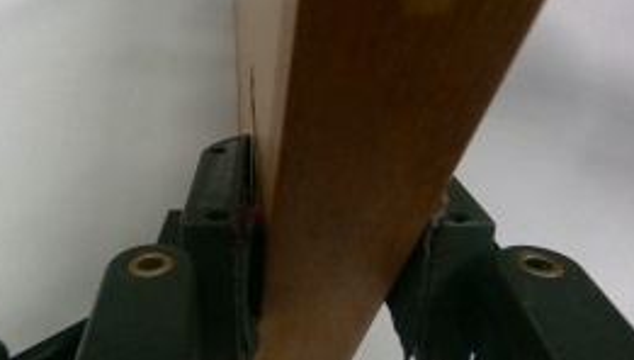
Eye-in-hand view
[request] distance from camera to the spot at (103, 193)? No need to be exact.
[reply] 15cm
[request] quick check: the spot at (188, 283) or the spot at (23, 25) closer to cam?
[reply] the spot at (188, 283)
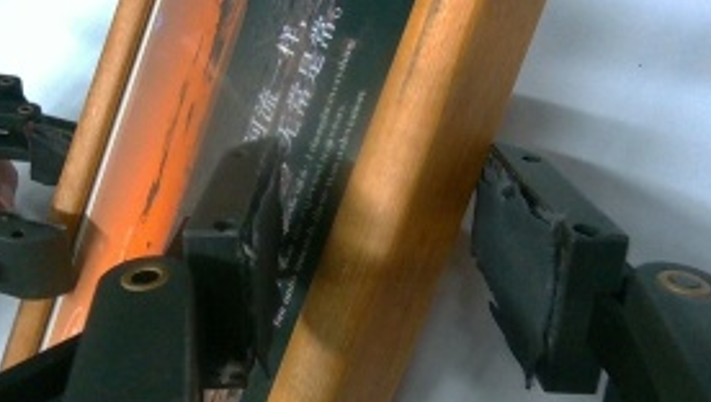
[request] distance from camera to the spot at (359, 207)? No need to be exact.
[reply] 9cm
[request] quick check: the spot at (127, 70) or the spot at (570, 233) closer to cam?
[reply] the spot at (570, 233)
